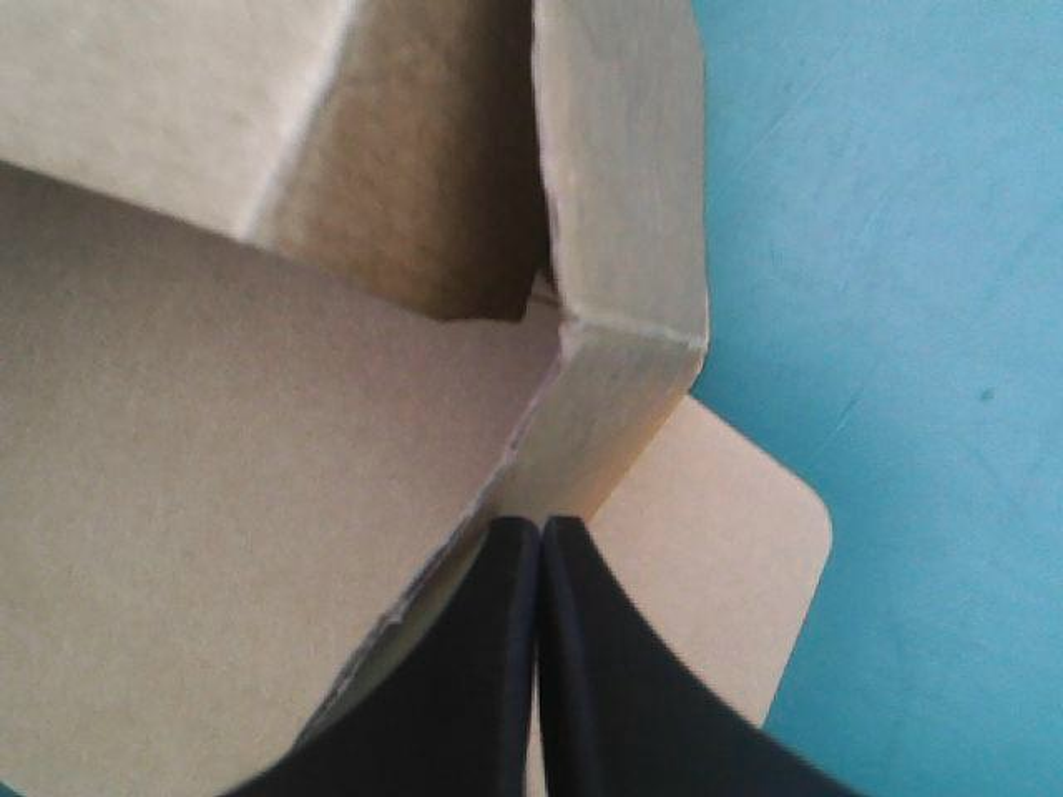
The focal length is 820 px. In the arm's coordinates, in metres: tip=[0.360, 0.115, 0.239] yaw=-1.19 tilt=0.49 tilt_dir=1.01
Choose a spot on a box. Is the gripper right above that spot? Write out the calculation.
Box: at (200, 500)
Where the gripper would land: (671, 475)
Error right in the picture: about -0.184 m
Error up in the picture: about -0.020 m
Picture right, in the arm's axes = (cos(yaw), sin(yaw)) = (cos(-1.19), sin(-1.19)) = (0.372, -0.928)
Picture up, in the arm's axes = (-sin(yaw), cos(yaw)) = (0.928, 0.372)
Move = error right * picture right + error up * picture up = -0.184 * (0.372, -0.928) + (-0.020) * (0.928, 0.372) = (-0.087, 0.163) m
New position = tip + move = (0.360, 0.115) + (-0.087, 0.163) = (0.273, 0.278) m
Distance to move = sqrt((-0.087)^2 + 0.163^2) = 0.185 m
Lined up (within 0.02 m)? 0.185 >= 0.02, so no
